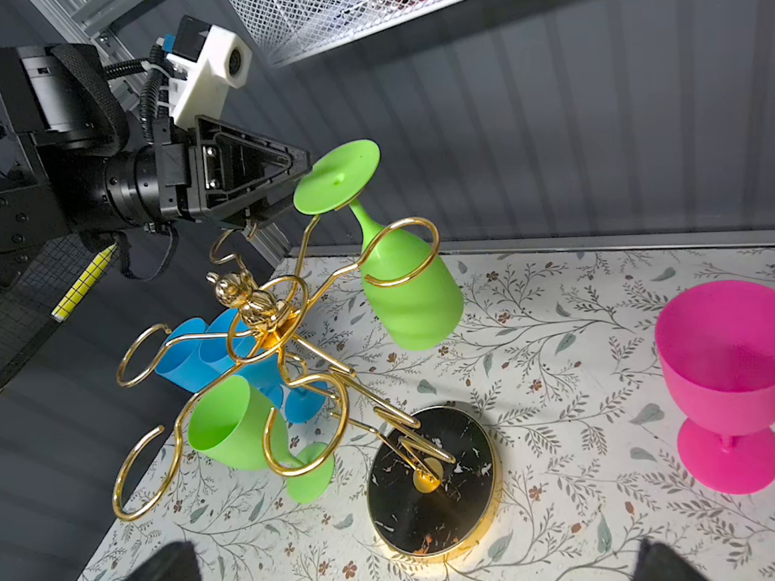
If the camera were level and pointing due north, would the pink plastic goblet be toward the east or west?
east

Shove the disc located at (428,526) away from the pink plastic goblet: does it go right or left in this picture?
left

Cropping slivers off the image's lower edge, which object is lost sooner, the pink plastic goblet or the disc?
the disc

